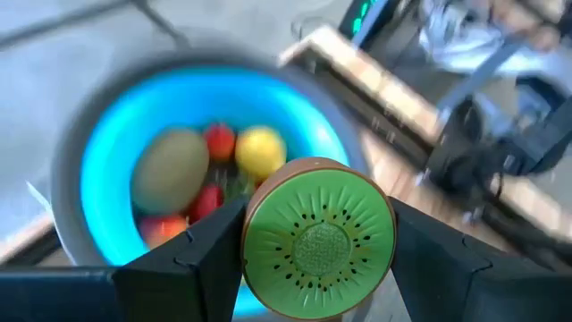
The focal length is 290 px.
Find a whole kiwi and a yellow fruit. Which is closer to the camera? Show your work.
Whole kiwi: pixel (171, 167), depth ≈ 20.2 cm
Yellow fruit: pixel (260, 148), depth ≈ 24.2 cm
Comparison: 20.2 < 24.2
Closer to the camera: whole kiwi
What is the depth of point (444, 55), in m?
1.771
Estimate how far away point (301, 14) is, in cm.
218.8
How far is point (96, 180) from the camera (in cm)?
17.5
